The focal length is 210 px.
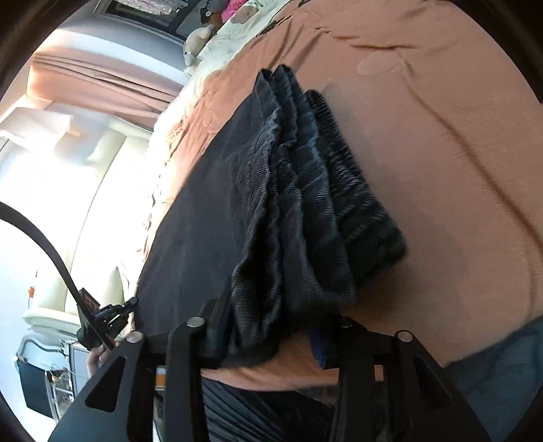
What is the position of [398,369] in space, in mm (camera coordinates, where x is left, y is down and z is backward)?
(-44, 48, -51)

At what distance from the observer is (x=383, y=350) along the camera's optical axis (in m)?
0.063

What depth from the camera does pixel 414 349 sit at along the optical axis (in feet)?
0.180

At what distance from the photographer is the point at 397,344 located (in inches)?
2.39

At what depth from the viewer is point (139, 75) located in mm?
1068

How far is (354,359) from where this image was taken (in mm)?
56

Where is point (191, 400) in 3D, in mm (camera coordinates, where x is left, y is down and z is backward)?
(22, 48, -42)

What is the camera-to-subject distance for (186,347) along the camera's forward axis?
0.208ft

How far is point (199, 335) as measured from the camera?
7.5cm

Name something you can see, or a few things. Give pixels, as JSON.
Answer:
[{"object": "pants", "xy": [305, 186]}, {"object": "blanket", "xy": [441, 135]}]

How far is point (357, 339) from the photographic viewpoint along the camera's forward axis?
0.066 metres
